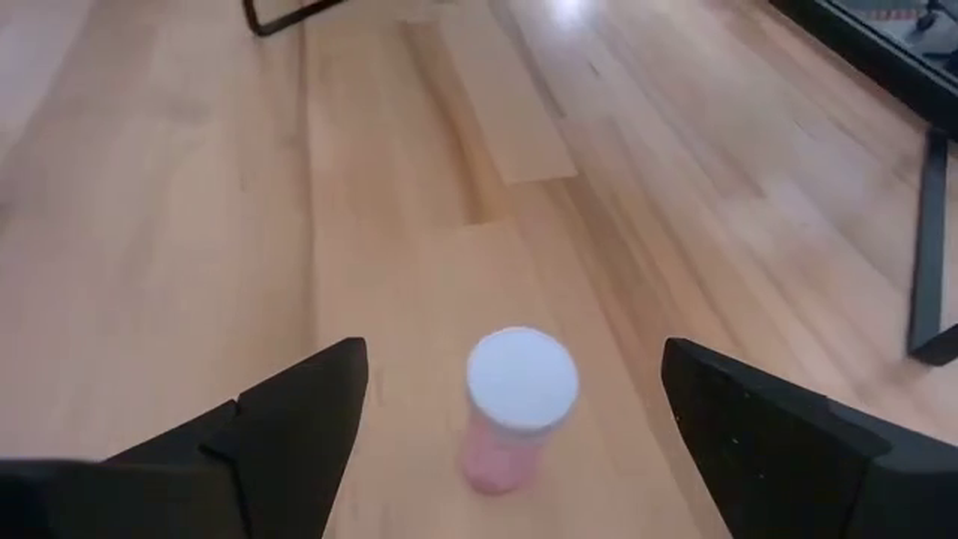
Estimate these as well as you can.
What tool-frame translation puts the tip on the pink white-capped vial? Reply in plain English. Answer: Roughly 0.0 inches to the left, 0.2 inches down and 0.0 inches forward.
